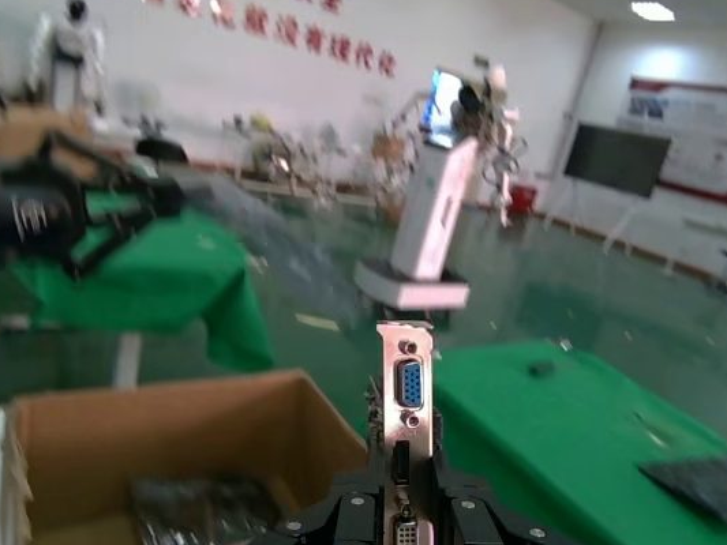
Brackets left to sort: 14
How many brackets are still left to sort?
14 brackets
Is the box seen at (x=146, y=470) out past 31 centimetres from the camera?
Yes
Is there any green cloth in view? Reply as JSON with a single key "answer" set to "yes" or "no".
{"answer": "yes"}
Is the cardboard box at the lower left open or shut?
The cardboard box is open at the top.
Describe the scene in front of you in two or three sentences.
Your gripper is holding a metal bracket with a blue video connector in a large room with a shiny green floor. Tables draped in green and a cardboard box are nearby, with a white robot-like machine standing further back. Red Chinese characters run along the white wall, and a dark screen stands on the right.
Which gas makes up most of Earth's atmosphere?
Nitrogen
